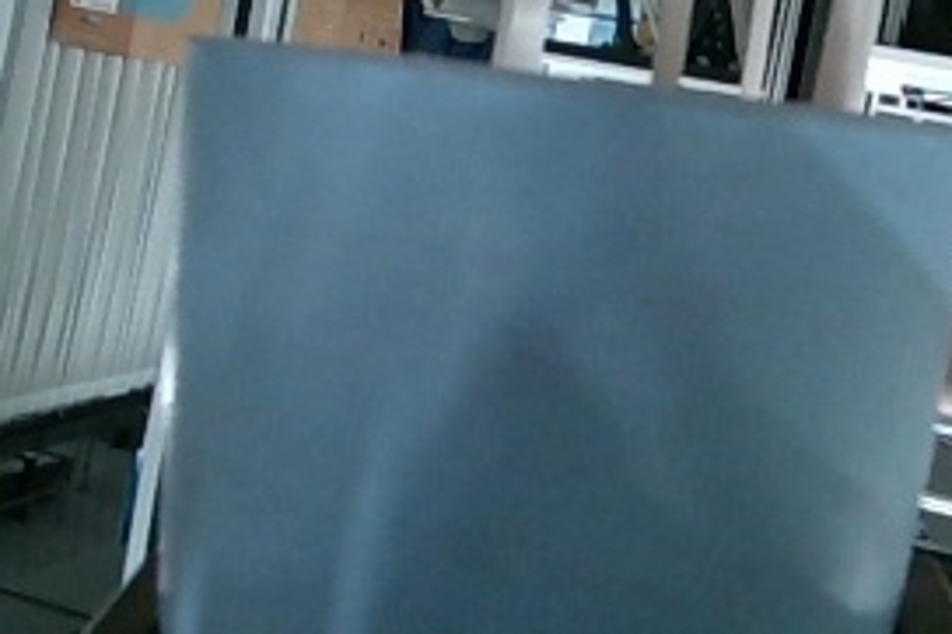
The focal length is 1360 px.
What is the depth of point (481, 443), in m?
0.114
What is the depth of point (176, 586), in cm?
12.1
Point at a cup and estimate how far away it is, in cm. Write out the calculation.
Pixel: (547, 481)
Edge pixels: (164, 502), (911, 545)
Size in the image = sqrt((911 - 164)^2 + (545 - 502)^2) = 748 px
Real size: about 6.7 cm
Depth = focal length * real size / size in the image = 1360 * 6.7 / 748 = 12.2 cm
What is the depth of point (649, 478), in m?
0.115
